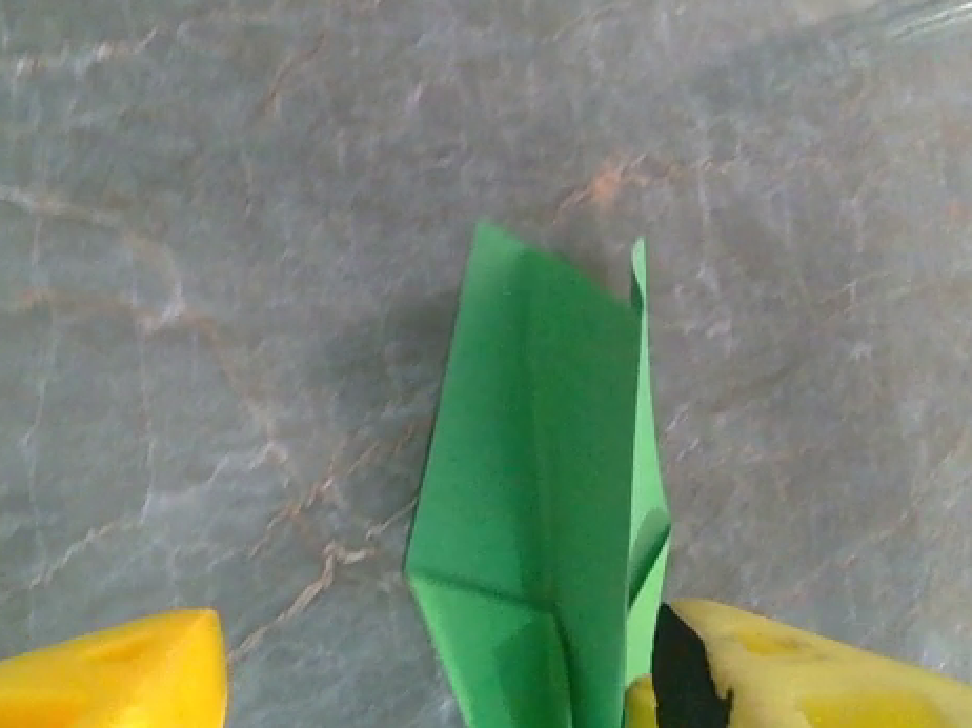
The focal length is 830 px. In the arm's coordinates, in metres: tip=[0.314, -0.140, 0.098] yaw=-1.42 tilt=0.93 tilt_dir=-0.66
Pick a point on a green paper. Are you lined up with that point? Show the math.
Green paper: pixel (541, 531)
Going straight down, the gripper lands at: (119, 567)
Error right in the picture ≈ 0.119 m
Error up in the picture ≈ -0.002 m
Picture right, in the arm's axes = (cos(yaw), sin(yaw)) = (cos(-1.42), sin(-1.42)) = (0.150, -0.989)
Picture up, in the arm's axes = (-sin(yaw), cos(yaw)) = (0.989, 0.150)
Move = error right × picture right + error up × picture up = 0.119 × (0.150, -0.989) + (-0.002) × (0.989, 0.150) = (0.016, -0.118) m
Goal = tip + move = (0.314, -0.140) + (0.016, -0.118) = (0.330, -0.258) m
Length of the move = √(0.016² + (-0.118)²) = 0.119 m
Lined up (within 0.02 m)? 0.119 ≥ 0.02, so no
